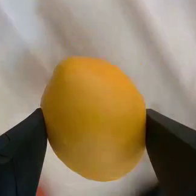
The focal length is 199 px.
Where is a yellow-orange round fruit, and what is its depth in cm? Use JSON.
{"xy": [94, 118], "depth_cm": 9.0}
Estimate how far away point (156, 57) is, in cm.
23.6
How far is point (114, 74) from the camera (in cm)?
9.8
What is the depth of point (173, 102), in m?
0.251
